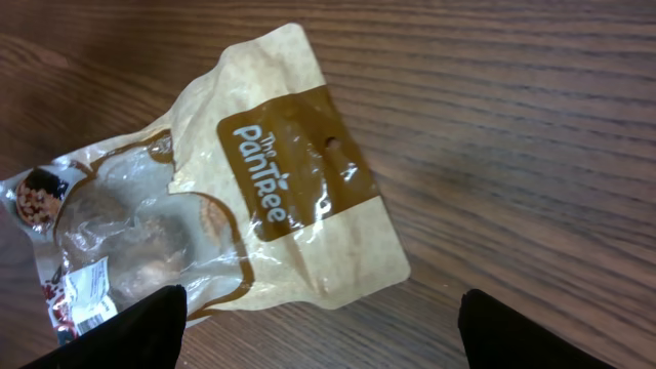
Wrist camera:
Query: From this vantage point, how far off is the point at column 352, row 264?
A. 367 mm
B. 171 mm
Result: B.
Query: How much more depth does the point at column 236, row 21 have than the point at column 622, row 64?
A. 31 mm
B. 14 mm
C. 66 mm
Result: C.
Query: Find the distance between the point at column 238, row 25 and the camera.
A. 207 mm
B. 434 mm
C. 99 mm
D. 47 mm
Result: A.
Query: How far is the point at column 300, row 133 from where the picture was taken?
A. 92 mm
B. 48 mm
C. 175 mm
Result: C.
